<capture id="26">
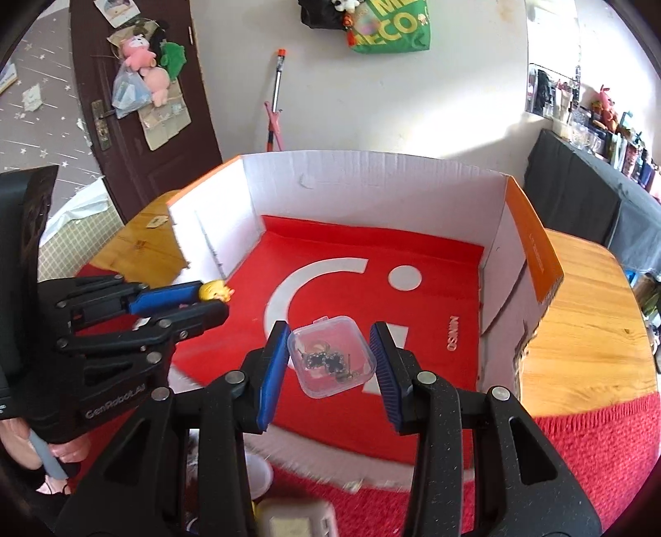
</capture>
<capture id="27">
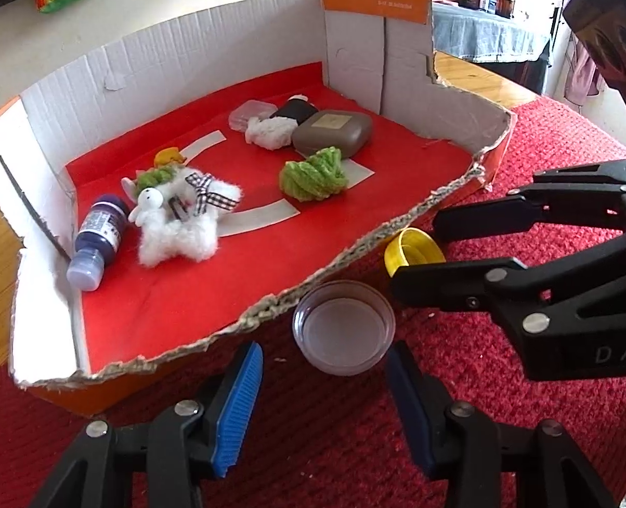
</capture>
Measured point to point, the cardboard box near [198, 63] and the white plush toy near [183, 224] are 0.16 metres apart.
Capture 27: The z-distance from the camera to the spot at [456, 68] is 0.39 metres.
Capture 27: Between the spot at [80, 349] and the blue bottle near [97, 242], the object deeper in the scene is the blue bottle near [97, 242].
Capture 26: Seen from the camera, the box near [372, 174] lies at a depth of 0.21 metres.
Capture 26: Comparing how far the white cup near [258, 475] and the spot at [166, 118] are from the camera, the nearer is the white cup near [258, 475].
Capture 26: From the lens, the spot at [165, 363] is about 0.09 metres away.
